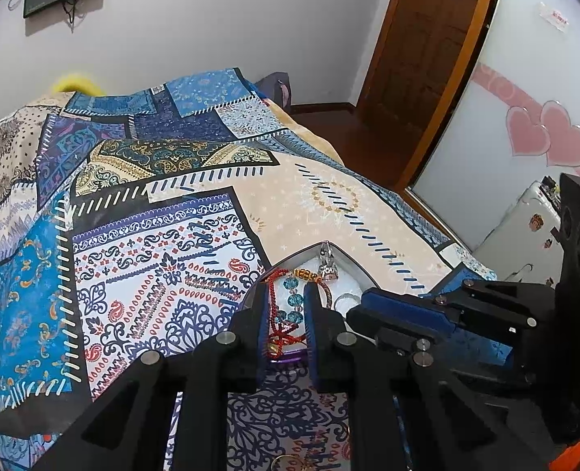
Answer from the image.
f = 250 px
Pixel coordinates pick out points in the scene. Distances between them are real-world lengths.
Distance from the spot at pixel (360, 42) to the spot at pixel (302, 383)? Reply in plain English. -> Somewhere around 86.2 in.
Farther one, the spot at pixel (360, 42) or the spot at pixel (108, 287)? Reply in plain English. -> My answer is the spot at pixel (360, 42).
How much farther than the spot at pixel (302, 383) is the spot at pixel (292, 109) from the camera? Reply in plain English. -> Estimated 62.7 in.
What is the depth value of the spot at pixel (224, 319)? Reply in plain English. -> I'd say 6.7 in.
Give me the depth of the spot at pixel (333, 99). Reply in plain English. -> It's 74.2 in away.
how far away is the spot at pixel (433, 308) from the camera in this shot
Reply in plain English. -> 4.7 in from the camera.
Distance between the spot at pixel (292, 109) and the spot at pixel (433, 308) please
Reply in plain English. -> 75.0 in
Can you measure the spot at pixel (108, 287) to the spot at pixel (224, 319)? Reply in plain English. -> Approximately 4.0 in.
